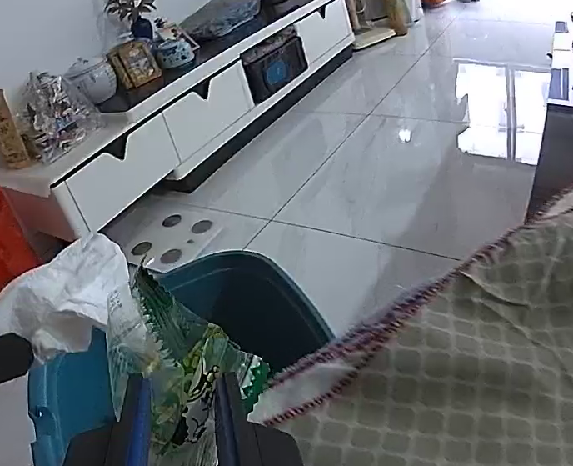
### what is distance of the spot at pixel (297,33) to the camera
Round it. Tell me briefly.
It's about 2.2 m away.

### For the spot at pixel (437,13) and the spot at pixel (412,140), which is farther from the camera? Tell me briefly.
The spot at pixel (437,13), it's more distant.

### Report the depth value at the spot at pixel (357,70). Round it. Tell me briefly.
About 2.5 m.

### closer to camera: the spot at pixel (20,329) or the spot at pixel (318,149)? Tell me briefly.
The spot at pixel (20,329) is closest.

### Estimate how far from the lens the spot at pixel (495,318) is. Round it. Tell me briefly.
It's 0.2 m away.

### In three-dimensional space, how far apart are the spot at pixel (297,33) and the spot at pixel (412,140)? Round it. Tell me briefly.
Roughly 0.8 m.

